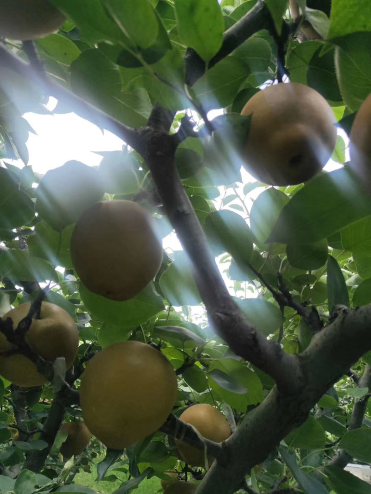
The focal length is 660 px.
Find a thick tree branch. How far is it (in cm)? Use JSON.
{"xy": [210, 272], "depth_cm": 57.8}
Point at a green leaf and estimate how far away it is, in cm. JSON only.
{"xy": [124, 309], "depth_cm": 71.6}
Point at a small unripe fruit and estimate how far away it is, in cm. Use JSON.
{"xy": [206, 429], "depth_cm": 82.7}
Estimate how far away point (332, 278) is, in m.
0.689
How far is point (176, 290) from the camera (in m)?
0.755
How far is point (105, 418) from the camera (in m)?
0.647
